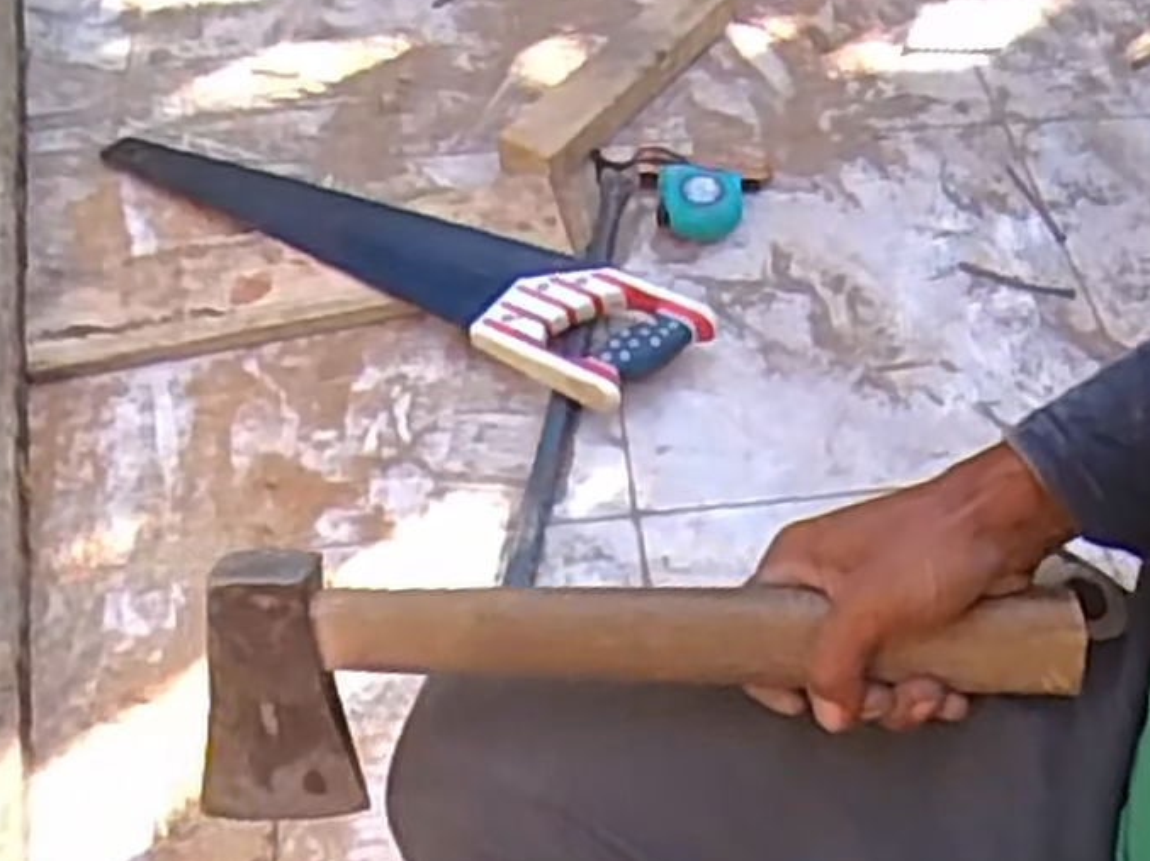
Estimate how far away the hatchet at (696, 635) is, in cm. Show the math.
Endpoints: (205, 679), (1081, 679)
True size ≈ 34.3 cm
Size in the image = 1081 − 205 = 876 px
Focal length ≈ 1350 px
Depth = focal length × true size / size in the image = 1350 × 34.3 / 876 = 52.9 cm
